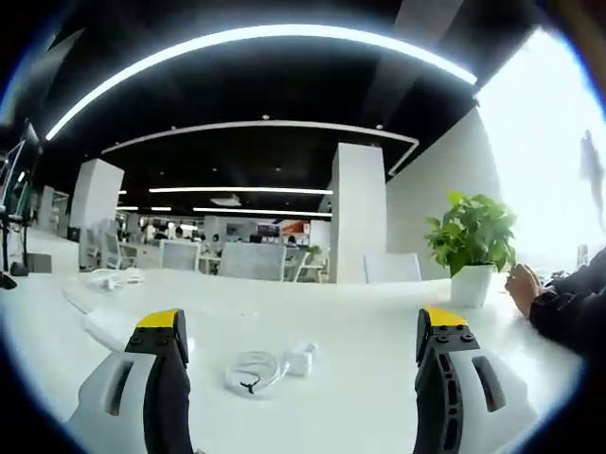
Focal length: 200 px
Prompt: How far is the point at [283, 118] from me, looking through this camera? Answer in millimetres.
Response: 2442

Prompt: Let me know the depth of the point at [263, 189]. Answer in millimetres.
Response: 4264

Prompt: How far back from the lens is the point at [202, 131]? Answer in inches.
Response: 105.7

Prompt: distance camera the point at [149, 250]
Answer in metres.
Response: 2.311

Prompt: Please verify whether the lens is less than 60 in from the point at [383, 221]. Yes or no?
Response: no

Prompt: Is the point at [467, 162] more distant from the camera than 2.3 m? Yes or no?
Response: no

